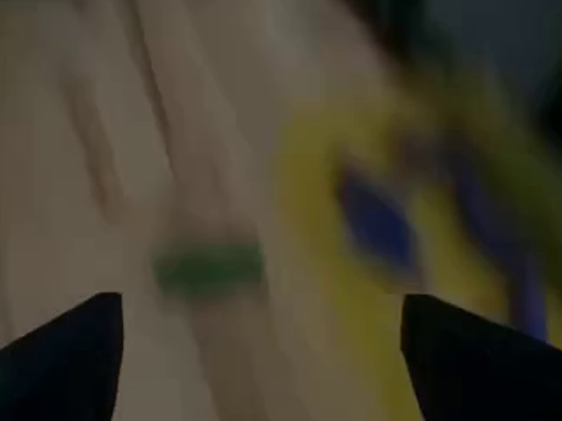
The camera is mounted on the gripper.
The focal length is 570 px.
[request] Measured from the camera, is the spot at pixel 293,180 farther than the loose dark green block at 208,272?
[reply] yes
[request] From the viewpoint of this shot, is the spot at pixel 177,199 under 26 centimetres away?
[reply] no
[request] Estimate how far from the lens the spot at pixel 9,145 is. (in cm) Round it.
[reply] Depth: 44 centimetres.
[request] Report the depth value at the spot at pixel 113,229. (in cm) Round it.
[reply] It's roughly 42 centimetres from the lens.
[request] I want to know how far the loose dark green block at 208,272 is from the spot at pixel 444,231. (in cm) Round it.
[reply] That's roughly 20 centimetres.
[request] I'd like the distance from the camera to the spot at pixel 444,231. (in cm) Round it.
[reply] 49 centimetres from the camera.
